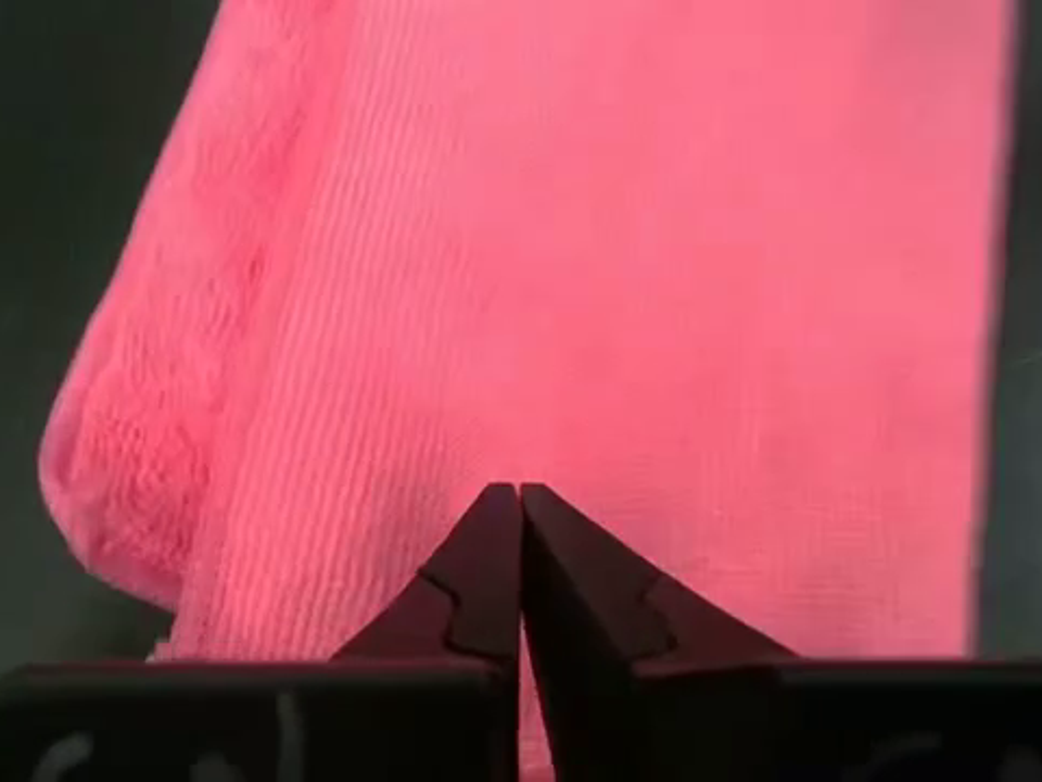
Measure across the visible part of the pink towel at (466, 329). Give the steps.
True size ≈ 18.5 cm
Edge pixels: (90, 329), (988, 329)
Apparent size = 988 - 90 = 898 px
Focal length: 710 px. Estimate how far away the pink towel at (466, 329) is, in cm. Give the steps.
Distance from the camera = focal length · true size / apparent size = 710 · 18.5 / 898 = 14.6 cm
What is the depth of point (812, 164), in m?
0.15
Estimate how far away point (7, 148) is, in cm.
13.3
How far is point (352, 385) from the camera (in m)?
0.13
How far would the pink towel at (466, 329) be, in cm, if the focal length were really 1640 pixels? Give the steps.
Distance from the camera = focal length · true size / apparent size = 1640 · 18.5 / 898 = 33.8 cm
